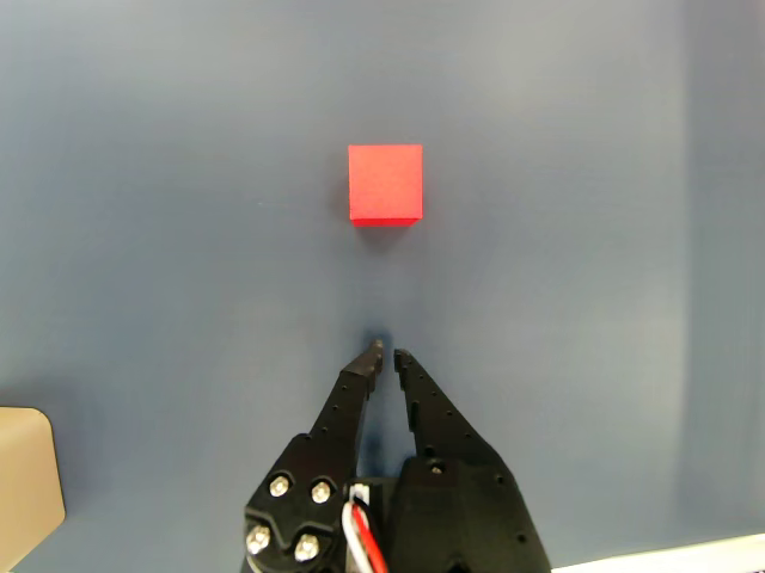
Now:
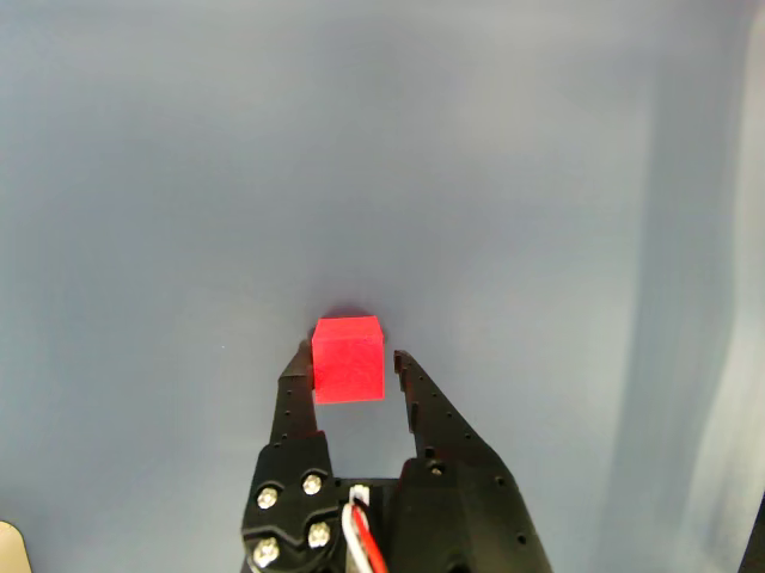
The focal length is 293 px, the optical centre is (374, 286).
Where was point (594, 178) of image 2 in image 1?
out of view
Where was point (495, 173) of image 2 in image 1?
out of view
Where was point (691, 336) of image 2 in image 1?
out of view
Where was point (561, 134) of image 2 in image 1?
out of view
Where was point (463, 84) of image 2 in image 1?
out of view
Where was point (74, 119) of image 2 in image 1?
out of view
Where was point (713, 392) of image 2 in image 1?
out of view
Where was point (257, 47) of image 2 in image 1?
out of view
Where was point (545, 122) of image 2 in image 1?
out of view
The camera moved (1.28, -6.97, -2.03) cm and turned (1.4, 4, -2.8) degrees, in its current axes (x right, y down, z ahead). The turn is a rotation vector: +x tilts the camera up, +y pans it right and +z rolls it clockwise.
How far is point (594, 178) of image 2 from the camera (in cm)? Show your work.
Match in image 1: out of view, so can't triangulate
Depth by eye ≈ 15.4 cm
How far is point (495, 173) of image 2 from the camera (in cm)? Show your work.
Match in image 1: out of view, so can't triangulate
Depth by eye ≈ 15.0 cm
